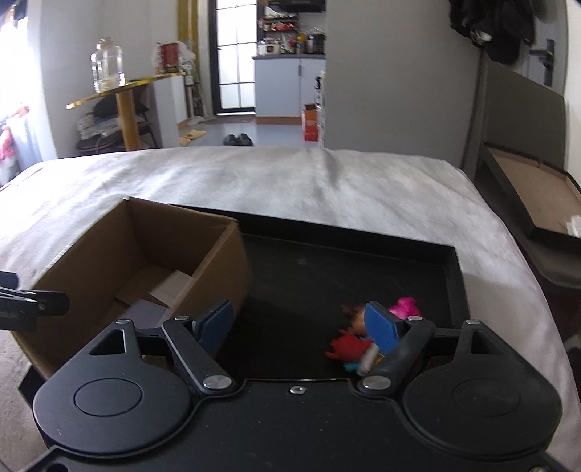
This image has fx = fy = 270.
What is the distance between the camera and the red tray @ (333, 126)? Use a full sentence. I can't answer that: there isn't a red tray in the photo.
Please determine whether the black tray @ (458, 276) is closer to the camera than point (362, 266). yes
